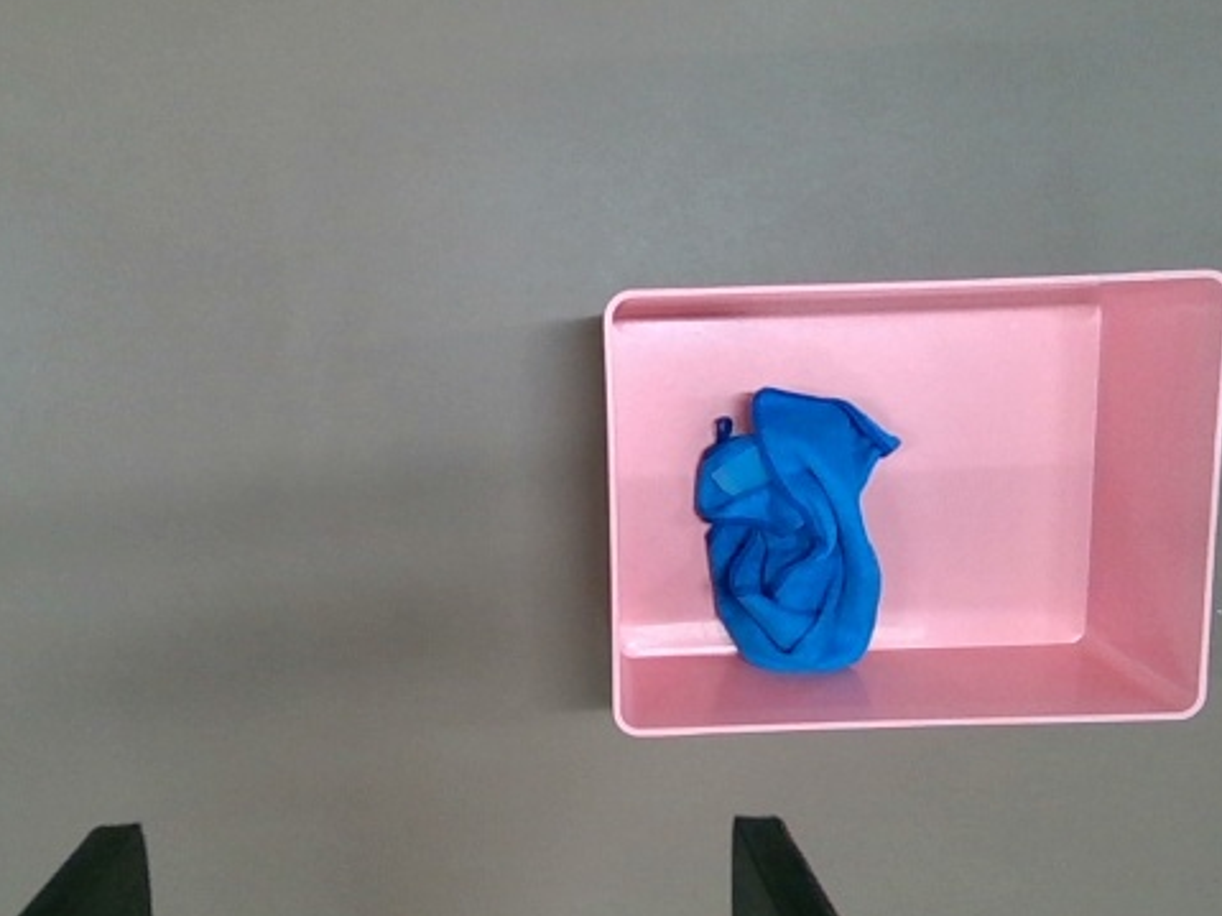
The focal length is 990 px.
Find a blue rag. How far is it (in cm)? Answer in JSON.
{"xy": [781, 488], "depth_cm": 59.1}
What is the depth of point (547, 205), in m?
0.592
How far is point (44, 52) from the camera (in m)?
0.587
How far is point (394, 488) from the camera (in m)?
0.621
